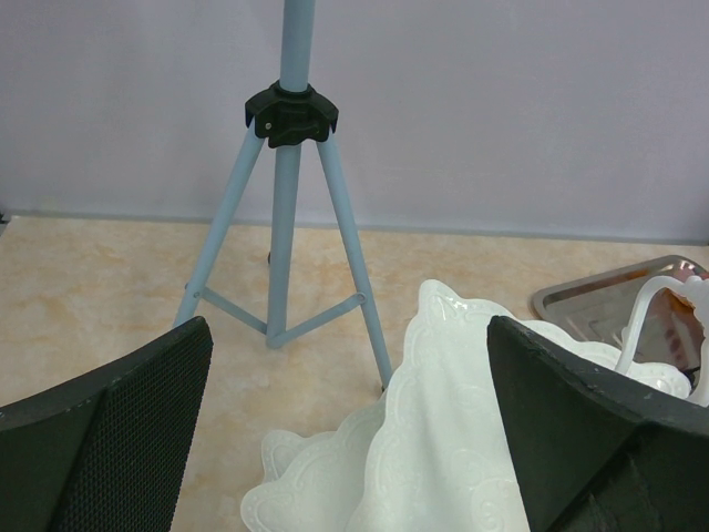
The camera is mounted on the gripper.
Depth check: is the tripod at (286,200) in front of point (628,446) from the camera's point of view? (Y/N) N.
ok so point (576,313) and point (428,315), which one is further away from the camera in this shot Point (576,313).
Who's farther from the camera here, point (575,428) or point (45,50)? Point (45,50).
